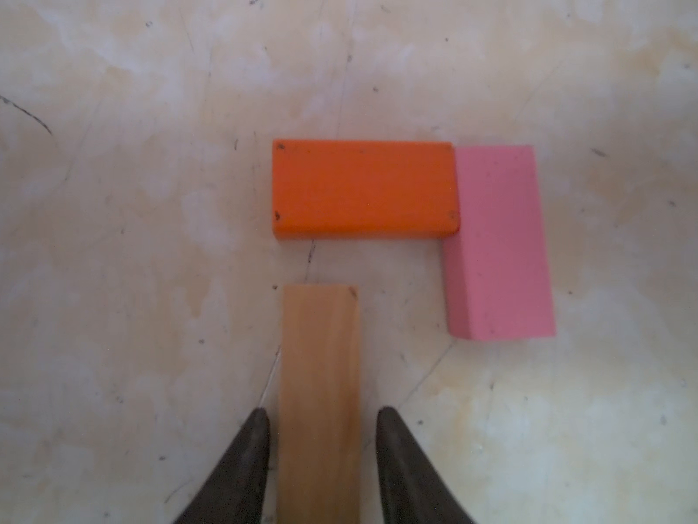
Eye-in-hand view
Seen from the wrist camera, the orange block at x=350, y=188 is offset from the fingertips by 9 millimeters to the right.
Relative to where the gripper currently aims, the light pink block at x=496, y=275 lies 56 millimeters to the right and 41 millimeters up.
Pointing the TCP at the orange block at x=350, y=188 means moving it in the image up.
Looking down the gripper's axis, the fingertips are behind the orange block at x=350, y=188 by 32 millimeters.
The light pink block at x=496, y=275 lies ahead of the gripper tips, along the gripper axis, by 19 millimeters.
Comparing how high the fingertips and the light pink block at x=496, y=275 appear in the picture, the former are lower.
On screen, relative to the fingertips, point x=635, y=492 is lower.
